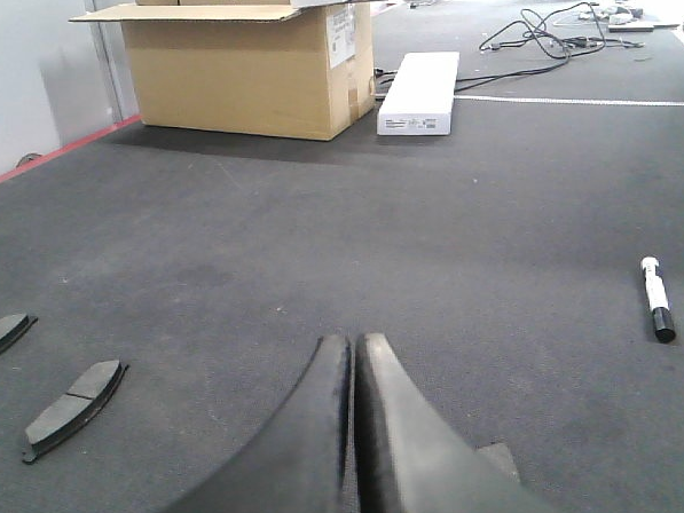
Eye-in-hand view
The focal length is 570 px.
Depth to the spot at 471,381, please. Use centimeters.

Approximately 50.4 centimeters.

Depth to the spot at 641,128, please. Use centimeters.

Approximately 103.8 centimeters.

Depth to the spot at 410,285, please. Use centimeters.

Approximately 64.0 centimeters.

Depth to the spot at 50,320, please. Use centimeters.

Approximately 63.1 centimeters.

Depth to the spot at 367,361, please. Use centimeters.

Approximately 10.7 centimeters.

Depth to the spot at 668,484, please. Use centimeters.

Approximately 40.3 centimeters.

